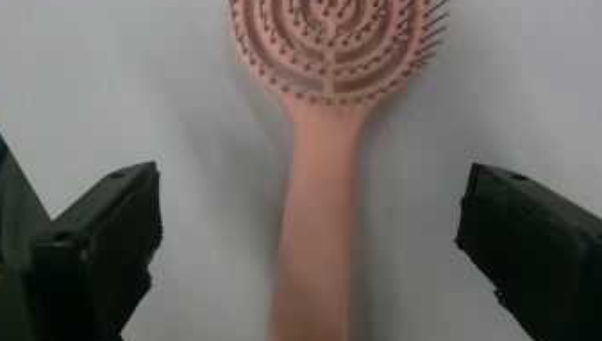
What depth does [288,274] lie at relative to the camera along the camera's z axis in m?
0.13

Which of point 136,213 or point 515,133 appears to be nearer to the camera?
point 136,213

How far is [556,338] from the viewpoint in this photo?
0.07 metres

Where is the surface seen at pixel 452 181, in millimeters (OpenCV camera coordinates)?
(57, 4, 153)

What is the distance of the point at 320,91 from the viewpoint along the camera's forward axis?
12.9cm

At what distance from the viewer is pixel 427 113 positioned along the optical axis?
0.491 feet

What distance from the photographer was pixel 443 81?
0.489ft

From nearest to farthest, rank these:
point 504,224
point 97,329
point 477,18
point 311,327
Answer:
point 97,329 → point 504,224 → point 311,327 → point 477,18

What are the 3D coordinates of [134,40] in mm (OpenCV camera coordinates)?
(-62, -49, 139)

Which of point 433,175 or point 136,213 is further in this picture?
point 433,175

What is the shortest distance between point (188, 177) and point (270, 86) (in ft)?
0.16

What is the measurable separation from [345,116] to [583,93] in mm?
95

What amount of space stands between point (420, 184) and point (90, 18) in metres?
0.14

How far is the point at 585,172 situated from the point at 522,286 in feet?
0.32

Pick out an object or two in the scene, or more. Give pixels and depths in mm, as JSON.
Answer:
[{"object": "handle", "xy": [320, 245], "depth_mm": 127}]

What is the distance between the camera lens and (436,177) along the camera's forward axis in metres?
0.15

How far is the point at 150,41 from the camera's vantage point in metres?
0.14

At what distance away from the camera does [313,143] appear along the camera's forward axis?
128 mm
